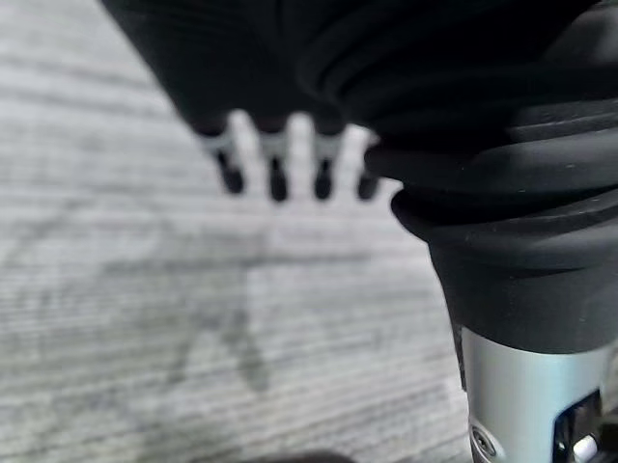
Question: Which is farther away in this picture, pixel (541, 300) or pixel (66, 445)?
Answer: pixel (66, 445)

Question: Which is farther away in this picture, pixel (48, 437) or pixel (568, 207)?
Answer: pixel (48, 437)

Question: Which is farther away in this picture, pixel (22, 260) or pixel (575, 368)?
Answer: pixel (22, 260)

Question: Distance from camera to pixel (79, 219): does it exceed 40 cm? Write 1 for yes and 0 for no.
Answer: 0

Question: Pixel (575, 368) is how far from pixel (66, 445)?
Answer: 26.2 cm

